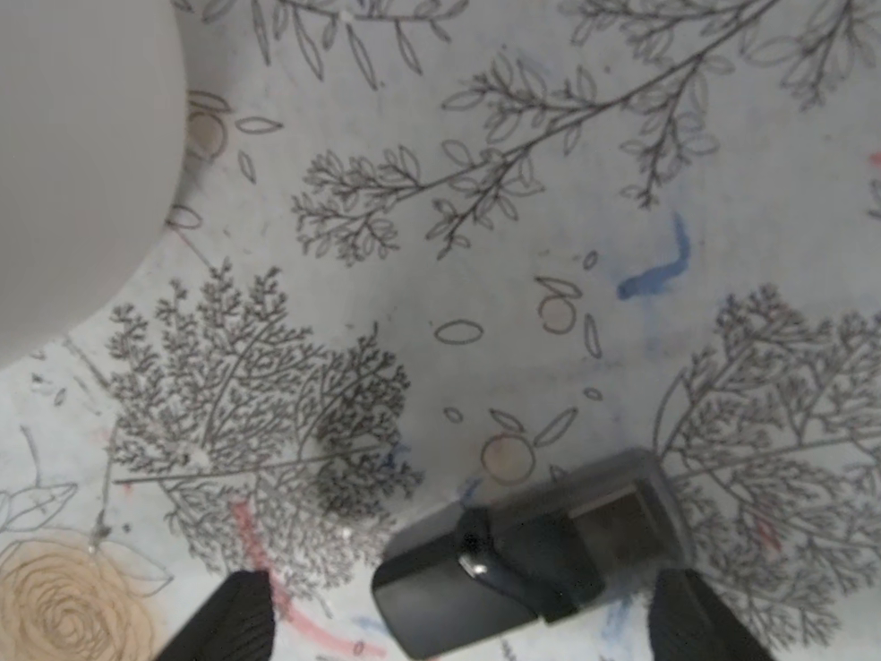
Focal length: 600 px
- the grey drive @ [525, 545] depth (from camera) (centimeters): 10
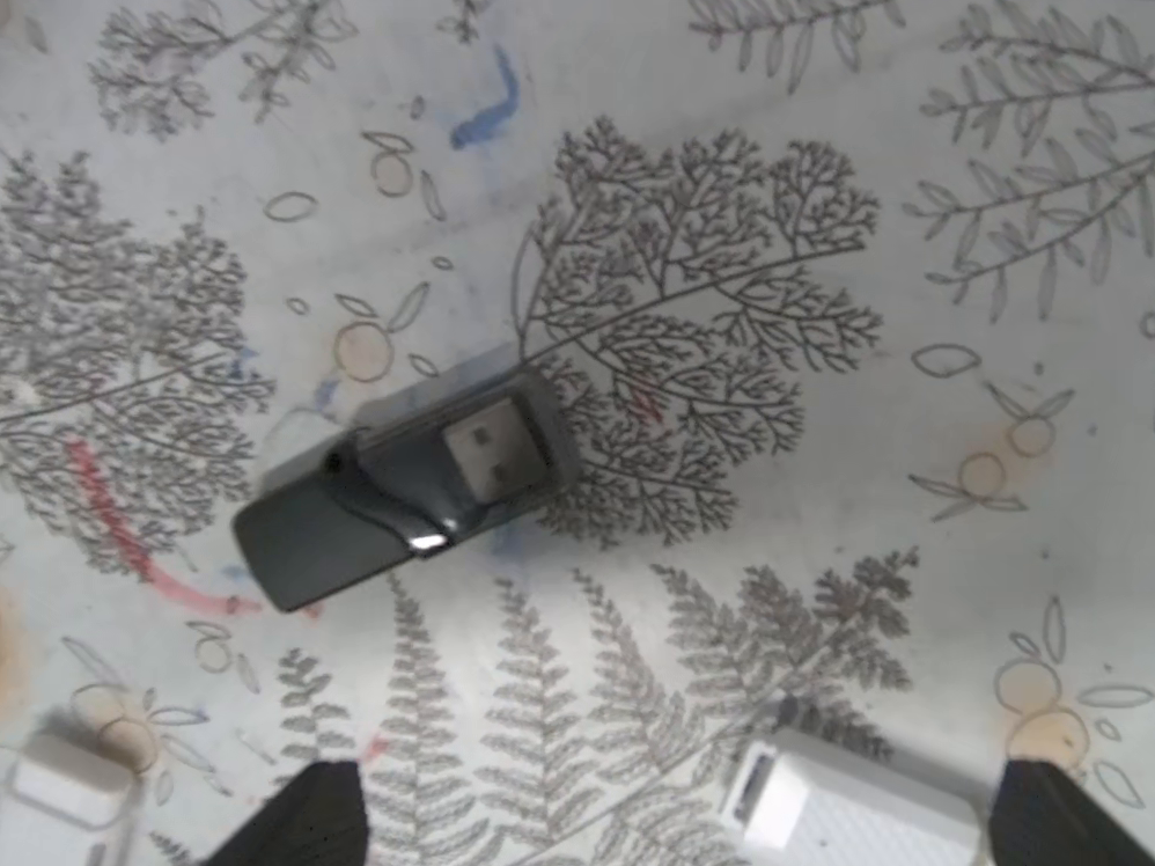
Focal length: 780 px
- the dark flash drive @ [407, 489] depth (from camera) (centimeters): 11
